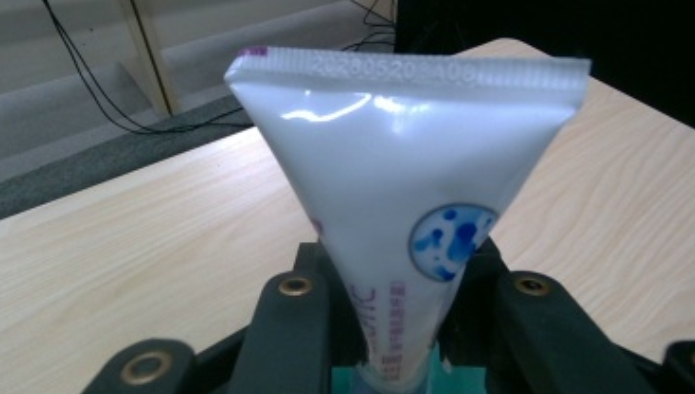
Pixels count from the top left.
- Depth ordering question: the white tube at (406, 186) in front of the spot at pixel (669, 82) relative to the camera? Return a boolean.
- true
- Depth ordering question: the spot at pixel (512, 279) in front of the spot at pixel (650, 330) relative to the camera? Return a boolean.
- true
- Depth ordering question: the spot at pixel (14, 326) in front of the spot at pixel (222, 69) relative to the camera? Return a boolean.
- true
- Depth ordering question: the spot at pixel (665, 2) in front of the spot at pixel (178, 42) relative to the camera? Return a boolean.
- true
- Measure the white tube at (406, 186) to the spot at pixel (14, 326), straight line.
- 30.7 centimeters or so.
